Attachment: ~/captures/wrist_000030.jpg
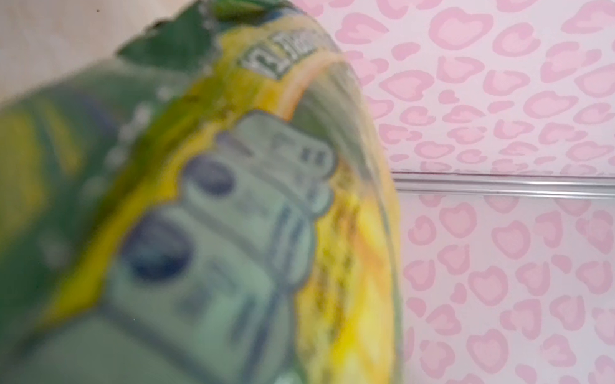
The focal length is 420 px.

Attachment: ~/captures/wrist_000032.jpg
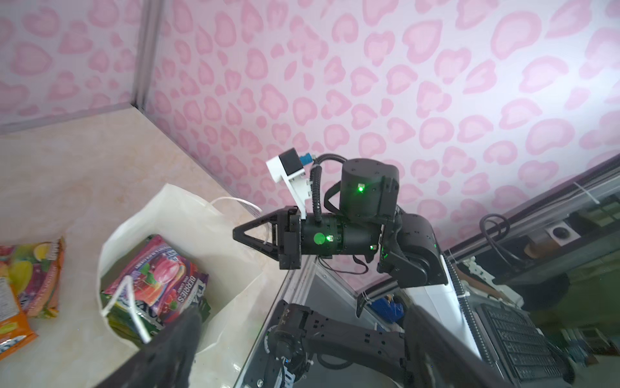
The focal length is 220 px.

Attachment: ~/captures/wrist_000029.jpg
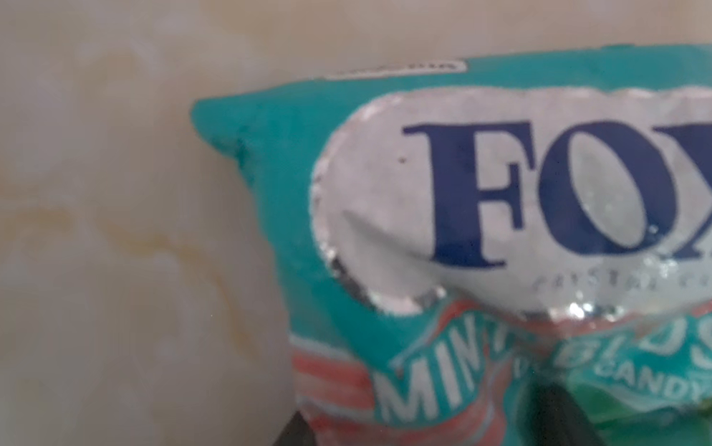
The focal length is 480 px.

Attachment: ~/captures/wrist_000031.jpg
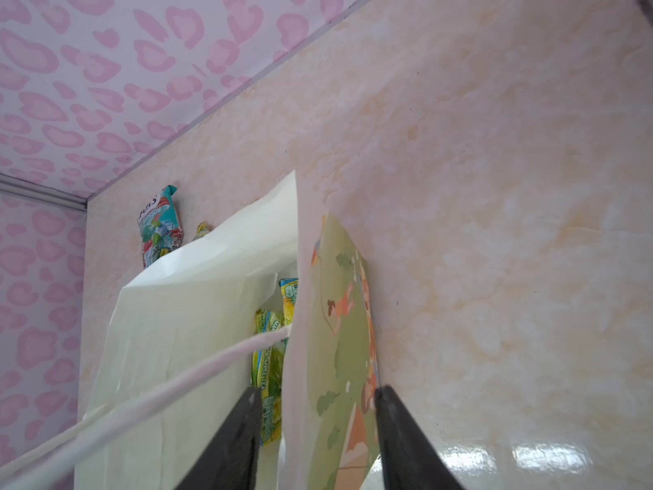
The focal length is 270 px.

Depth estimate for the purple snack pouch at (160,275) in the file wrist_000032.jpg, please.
0.366 m
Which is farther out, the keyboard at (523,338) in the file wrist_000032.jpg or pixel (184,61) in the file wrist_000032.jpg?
pixel (184,61) in the file wrist_000032.jpg
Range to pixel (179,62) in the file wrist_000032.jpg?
0.644 m
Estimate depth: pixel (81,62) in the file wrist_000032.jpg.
0.535 m
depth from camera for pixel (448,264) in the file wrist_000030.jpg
0.818 m
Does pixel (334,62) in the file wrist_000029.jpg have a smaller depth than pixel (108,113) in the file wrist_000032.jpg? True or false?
true
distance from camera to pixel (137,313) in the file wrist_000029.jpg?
0.088 m
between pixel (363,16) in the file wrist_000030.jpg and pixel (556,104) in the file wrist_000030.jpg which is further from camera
pixel (556,104) in the file wrist_000030.jpg
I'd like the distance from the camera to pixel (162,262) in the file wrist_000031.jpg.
0.197 m
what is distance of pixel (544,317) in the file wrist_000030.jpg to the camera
0.761 m
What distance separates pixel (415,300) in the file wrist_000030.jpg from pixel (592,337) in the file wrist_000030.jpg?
0.314 m
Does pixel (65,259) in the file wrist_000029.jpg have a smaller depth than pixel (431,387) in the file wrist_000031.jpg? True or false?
true
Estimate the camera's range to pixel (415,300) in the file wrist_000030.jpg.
0.809 m
